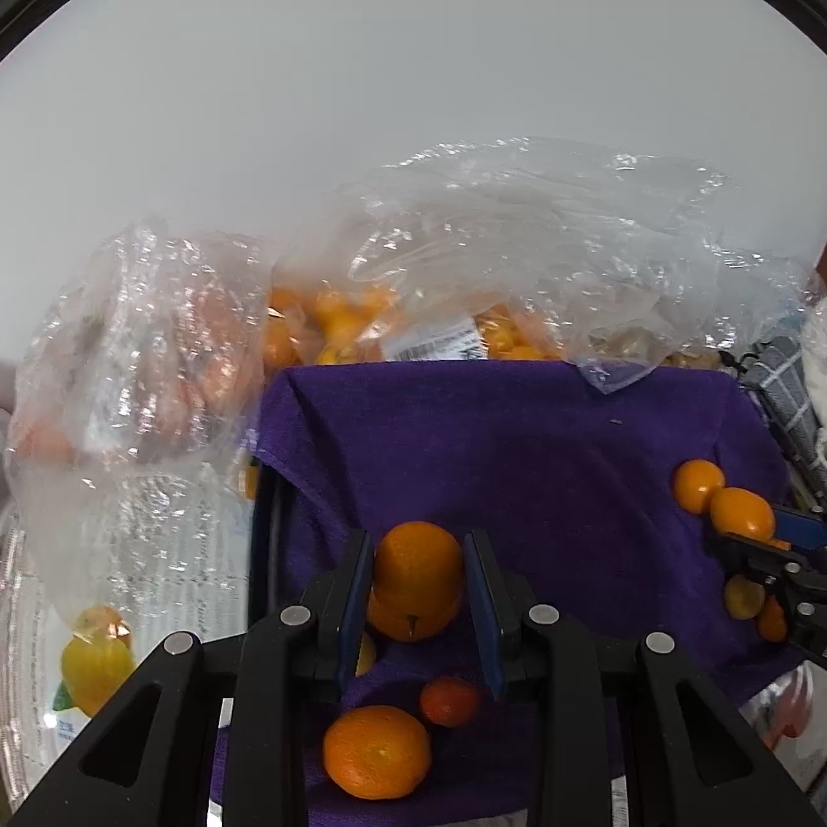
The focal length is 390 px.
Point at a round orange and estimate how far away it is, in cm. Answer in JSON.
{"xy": [418, 563], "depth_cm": 11.4}
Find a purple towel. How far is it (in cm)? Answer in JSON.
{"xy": [520, 446], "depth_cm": 21.6}
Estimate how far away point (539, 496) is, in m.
0.197
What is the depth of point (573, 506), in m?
0.194
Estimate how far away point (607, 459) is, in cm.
21.3
